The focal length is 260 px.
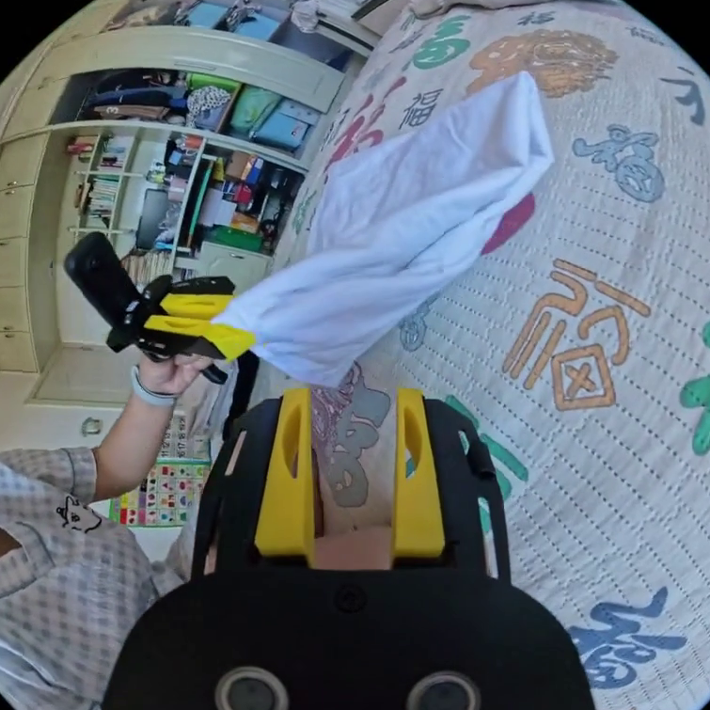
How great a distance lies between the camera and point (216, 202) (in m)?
1.761

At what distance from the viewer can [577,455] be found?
9.7cm

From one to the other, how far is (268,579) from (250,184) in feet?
7.091

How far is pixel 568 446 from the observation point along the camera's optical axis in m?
0.103

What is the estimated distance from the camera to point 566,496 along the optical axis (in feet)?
0.314

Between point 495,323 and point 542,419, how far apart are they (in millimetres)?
65

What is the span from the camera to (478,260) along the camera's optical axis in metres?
0.167

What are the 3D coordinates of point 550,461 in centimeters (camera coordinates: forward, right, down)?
(10.9, 10.4, 5.2)

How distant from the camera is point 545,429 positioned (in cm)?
11.5

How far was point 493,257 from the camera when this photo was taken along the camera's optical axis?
6.19 inches

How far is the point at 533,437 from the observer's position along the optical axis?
0.120 metres

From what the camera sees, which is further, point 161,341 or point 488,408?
point 161,341

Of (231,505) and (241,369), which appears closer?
(231,505)

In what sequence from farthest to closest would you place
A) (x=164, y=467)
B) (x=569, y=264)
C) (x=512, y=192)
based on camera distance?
(x=164, y=467)
(x=512, y=192)
(x=569, y=264)

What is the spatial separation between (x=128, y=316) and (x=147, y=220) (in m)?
2.164

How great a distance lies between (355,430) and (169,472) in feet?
5.653

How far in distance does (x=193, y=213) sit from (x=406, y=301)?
2.092 metres

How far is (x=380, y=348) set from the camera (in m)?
0.240

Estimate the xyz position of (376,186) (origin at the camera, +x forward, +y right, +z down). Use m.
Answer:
(0.279, 0.025, -0.197)

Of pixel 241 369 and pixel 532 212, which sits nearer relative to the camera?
pixel 532 212

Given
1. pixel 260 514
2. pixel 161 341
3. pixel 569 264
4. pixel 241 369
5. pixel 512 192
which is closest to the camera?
pixel 260 514

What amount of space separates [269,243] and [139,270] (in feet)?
3.702

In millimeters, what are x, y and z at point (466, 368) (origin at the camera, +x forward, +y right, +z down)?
(165, 74, 7)
